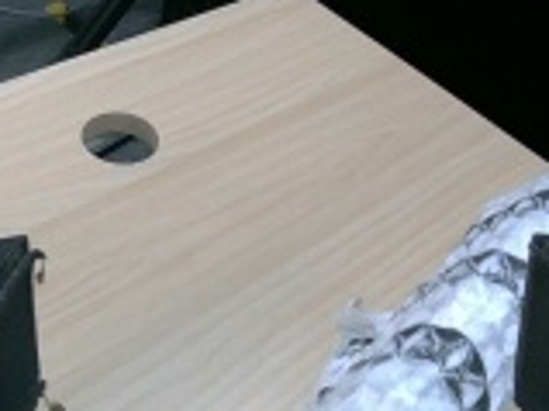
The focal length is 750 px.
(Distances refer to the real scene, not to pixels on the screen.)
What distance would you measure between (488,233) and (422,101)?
0.39 m

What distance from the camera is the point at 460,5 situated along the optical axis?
1.18 meters

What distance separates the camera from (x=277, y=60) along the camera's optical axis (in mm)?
572

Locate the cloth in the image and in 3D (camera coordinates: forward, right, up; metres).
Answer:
(429, 367), at (0.158, 0.032, -0.034)

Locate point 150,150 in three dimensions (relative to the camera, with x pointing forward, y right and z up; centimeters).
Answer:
(48.1, -8.1, 3.5)

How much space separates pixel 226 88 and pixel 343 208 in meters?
0.13

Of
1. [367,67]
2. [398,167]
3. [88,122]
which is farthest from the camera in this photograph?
[367,67]

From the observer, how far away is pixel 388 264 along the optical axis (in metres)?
0.45

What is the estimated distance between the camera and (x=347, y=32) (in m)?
0.62

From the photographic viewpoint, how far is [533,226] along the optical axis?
199 mm

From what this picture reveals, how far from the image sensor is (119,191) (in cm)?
44.2

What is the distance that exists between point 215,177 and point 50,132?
108 millimetres

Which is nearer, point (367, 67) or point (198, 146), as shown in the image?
point (198, 146)

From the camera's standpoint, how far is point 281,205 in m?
0.47

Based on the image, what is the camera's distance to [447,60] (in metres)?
1.24

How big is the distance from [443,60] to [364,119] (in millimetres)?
750

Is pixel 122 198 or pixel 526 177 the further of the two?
pixel 526 177

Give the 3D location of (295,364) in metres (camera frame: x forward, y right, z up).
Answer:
(0.388, 0.010, -0.082)
